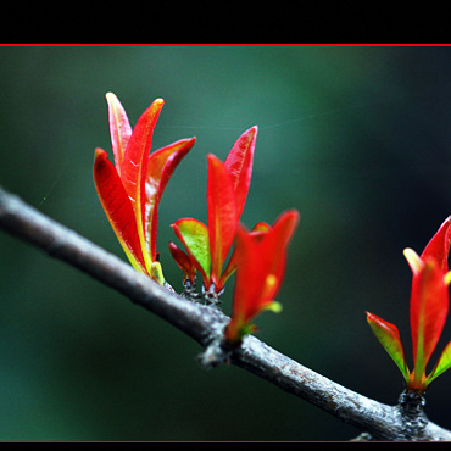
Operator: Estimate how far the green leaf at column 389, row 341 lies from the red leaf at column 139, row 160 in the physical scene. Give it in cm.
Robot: 4.2 centimetres
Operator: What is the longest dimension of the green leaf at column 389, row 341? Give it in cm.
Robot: 1.1 centimetres
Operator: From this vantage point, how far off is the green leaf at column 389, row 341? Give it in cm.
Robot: 10.5 centimetres
